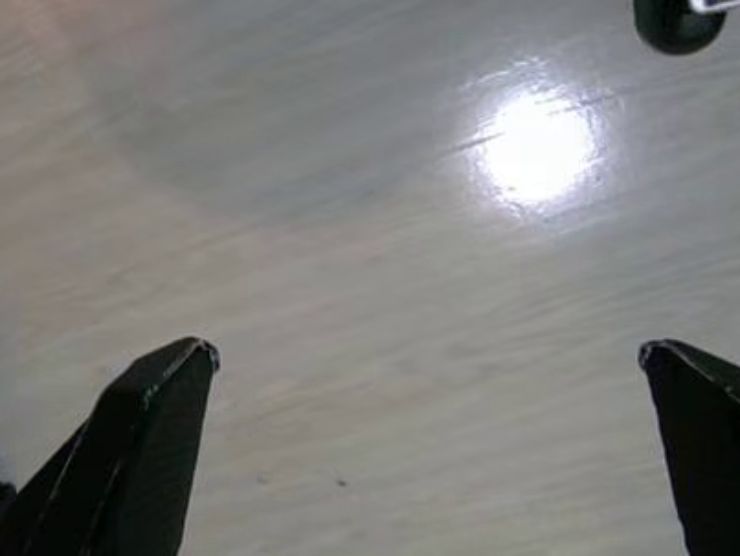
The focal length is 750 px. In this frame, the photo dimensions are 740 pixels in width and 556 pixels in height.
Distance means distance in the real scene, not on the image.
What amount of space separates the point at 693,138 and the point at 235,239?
37.5 cm

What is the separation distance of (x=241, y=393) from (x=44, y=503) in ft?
2.061

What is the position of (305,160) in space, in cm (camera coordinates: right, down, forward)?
(-5.1, -9.4, 59.5)

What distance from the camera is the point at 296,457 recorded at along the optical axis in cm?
71.7

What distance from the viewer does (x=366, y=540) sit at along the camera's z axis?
75.7cm

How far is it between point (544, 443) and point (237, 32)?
0.450m

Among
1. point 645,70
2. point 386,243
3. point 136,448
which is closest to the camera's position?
point 136,448

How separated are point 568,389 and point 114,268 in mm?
411

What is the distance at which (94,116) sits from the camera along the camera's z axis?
588 mm

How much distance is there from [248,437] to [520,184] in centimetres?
34.4

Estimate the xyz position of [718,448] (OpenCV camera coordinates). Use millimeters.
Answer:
(42, 21, 91)

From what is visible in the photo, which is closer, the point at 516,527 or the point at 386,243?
the point at 386,243

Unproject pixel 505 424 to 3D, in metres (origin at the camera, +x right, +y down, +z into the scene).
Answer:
(0.124, 0.134, 0.692)

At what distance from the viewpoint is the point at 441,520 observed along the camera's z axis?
743mm

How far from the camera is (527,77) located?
0.559 m

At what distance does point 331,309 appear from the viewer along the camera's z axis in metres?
0.650

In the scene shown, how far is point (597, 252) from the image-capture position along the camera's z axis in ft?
2.025

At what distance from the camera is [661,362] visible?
0.354 ft

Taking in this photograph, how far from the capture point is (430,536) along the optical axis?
752mm

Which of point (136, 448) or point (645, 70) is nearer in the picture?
point (136, 448)

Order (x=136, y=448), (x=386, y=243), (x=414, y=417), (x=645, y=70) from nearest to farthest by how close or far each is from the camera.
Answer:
1. (x=136, y=448)
2. (x=645, y=70)
3. (x=386, y=243)
4. (x=414, y=417)

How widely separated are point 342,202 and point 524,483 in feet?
1.070
